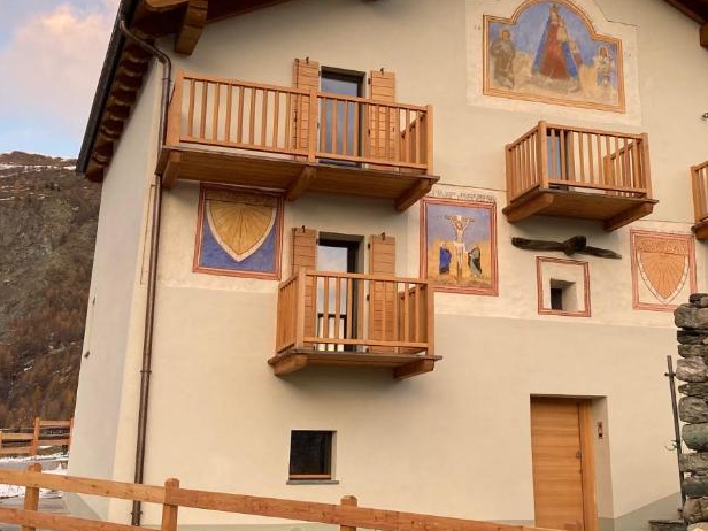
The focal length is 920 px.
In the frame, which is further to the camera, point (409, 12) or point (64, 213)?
point (64, 213)

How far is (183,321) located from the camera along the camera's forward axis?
502 inches

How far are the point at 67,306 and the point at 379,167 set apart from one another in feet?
155

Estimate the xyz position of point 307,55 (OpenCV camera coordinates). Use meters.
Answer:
(-0.72, -3.26, 14.22)

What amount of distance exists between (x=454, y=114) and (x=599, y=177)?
259 cm

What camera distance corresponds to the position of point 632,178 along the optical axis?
45.9 ft

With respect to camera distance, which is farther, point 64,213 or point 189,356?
point 64,213

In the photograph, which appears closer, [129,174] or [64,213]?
[129,174]

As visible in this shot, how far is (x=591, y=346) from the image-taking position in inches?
567

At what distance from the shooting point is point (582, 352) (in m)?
14.3

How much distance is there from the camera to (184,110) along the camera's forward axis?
513 inches

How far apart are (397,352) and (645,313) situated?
183 inches

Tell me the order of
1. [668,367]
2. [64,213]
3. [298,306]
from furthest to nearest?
[64,213] → [668,367] → [298,306]

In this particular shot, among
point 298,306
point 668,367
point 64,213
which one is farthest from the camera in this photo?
point 64,213

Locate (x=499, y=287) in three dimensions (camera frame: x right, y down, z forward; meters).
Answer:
(2.26, 0.35, 14.17)

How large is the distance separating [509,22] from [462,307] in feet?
17.0

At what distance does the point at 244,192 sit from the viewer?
13.4 metres

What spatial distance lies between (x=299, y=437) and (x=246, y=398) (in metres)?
0.95

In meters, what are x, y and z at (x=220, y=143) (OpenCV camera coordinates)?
(-1.79, -1.65, 12.49)

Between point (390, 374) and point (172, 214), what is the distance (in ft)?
12.6

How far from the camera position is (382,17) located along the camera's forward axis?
14802 mm

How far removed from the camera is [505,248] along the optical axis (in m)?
14.3

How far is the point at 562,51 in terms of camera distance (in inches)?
616
